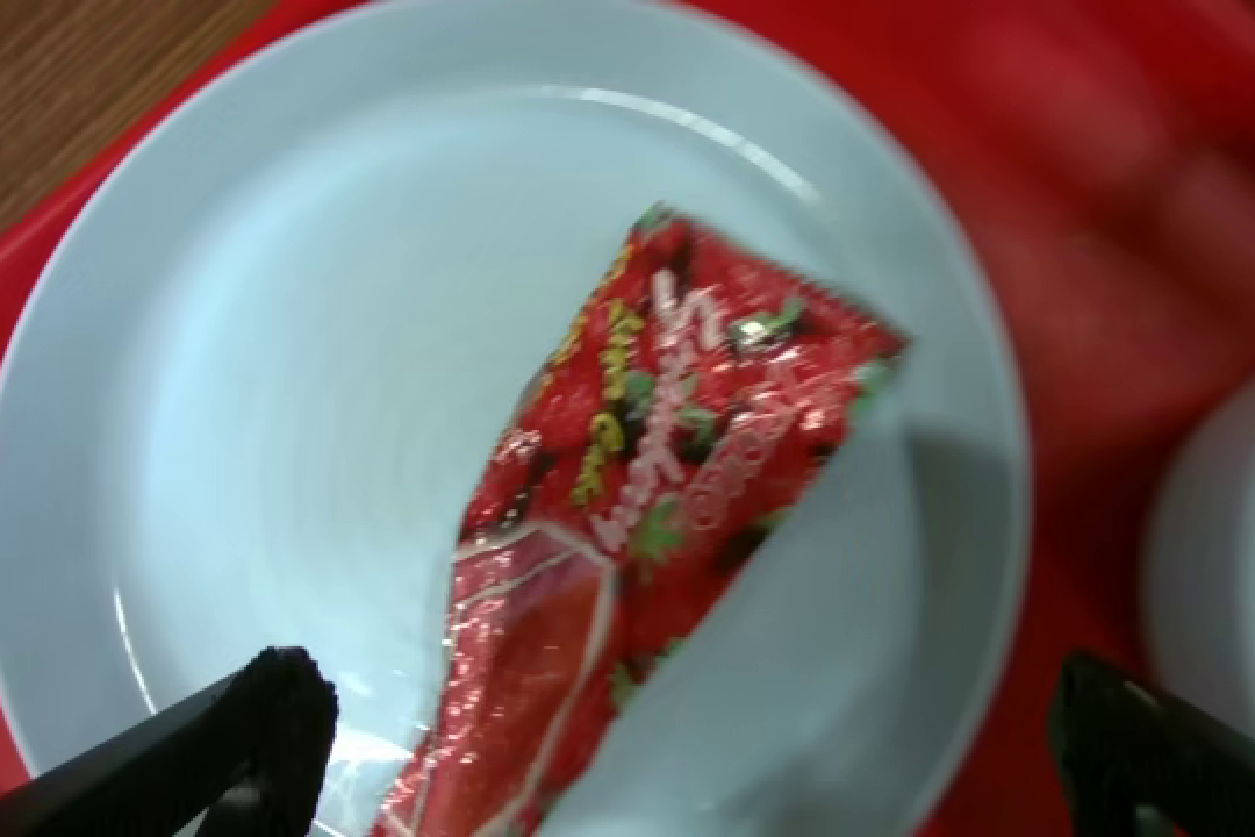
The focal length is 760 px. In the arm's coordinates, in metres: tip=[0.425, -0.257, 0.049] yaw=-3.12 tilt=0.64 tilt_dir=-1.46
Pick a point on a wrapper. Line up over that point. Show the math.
Wrapper: pixel (714, 373)
Where the gripper would land: (703, 642)
Gap right in the picture ≈ 0.003 m
Gap up in the picture ≈ 0.050 m
Picture right, in the arm's axes = (cos(yaw), sin(yaw)) = (cos(-3.12), sin(-3.12)) = (-1.000, -0.022)
Picture up, in the arm's axes = (-sin(yaw), cos(yaw)) = (0.022, -1.000)
Move = gap right × picture right + gap up × picture up = 0.003 × (-1.000, -0.022) + 0.050 × (0.022, -1.000) = (-0.002, -0.050) m
Goal = tip + move = (0.425, -0.257) + (-0.002, -0.050) = (0.423, -0.307) m
Length of the move = √((-0.002)² + (-0.050)²) = 0.050 m
Lined up already (within 0.02 m)? 0.050 ≥ 0.02, so no
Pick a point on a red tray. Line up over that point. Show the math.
Red tray: pixel (1188, 189)
Where the gripper would land: (703, 642)
Gap right in the picture ≈ 0.102 m
Gap up in the picture ≈ 0.094 m
Picture right, in the arm's axes = (cos(yaw), sin(yaw)) = (cos(-3.12), sin(-3.12)) = (-1.000, -0.022)
Picture up, in the arm's axes = (-sin(yaw), cos(yaw)) = (0.022, -1.000)
Move = gap right × picture right + gap up × picture up = 0.102 × (-1.000, -0.022) + 0.094 × (0.022, -1.000) = (-0.100, -0.096) m
Goal = tip + move = (0.425, -0.257) + (-0.100, -0.096) = (0.325, -0.353) m
Length of the move = √((-0.100)² + (-0.096)²) = 0.139 m
Lined up already (within 0.02 m)? 0.139 ≥ 0.02, so no
